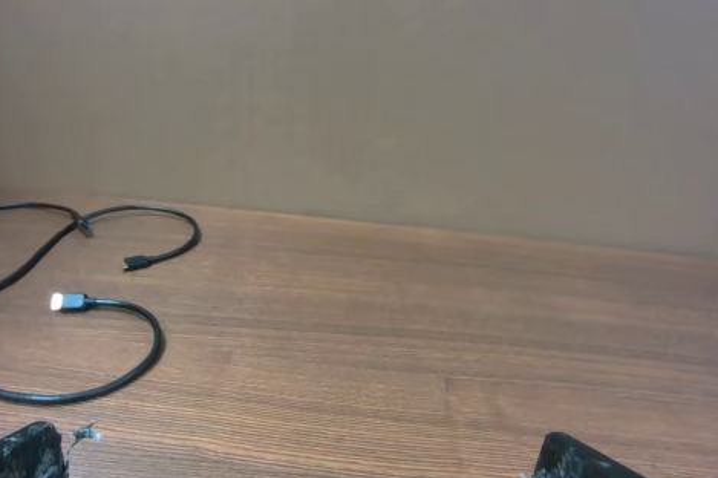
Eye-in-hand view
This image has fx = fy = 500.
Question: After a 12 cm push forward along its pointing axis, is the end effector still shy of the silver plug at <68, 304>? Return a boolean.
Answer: True

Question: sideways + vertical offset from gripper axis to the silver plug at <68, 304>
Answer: The in-plane displacement from the gripper axis to the silver plug at <68, 304> amounts to 19.9 cm to the left and 13.0 cm down.

